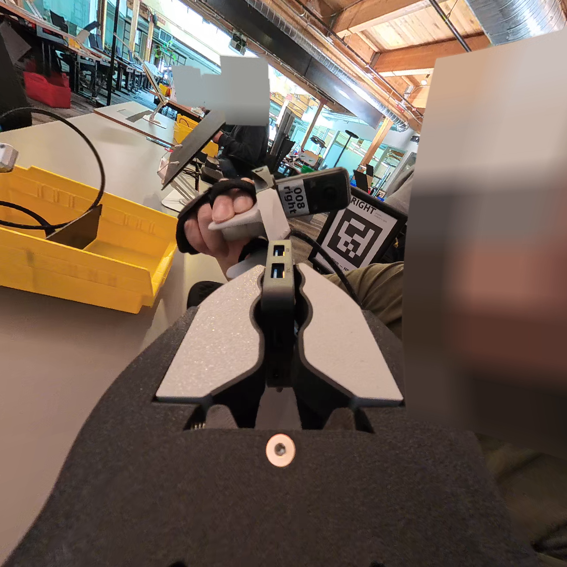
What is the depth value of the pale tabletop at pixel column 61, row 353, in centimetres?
29.7 cm

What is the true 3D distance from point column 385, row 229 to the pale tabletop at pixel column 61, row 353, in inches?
30.8 in

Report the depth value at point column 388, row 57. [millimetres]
4866 mm

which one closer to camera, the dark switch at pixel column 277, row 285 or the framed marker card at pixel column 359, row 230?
The dark switch

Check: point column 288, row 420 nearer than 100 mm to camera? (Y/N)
N

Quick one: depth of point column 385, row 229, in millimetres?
740 mm

